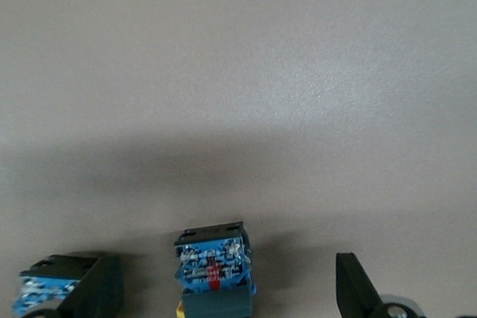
In the wrist camera view, aligning the jaws with the red-capped push-button located at (215, 282) takes a move of 0.7 centimetres left and 1.6 centimetres down.
The distance between the lens and the red-capped push-button located at (215, 282) is 17.5 centimetres.
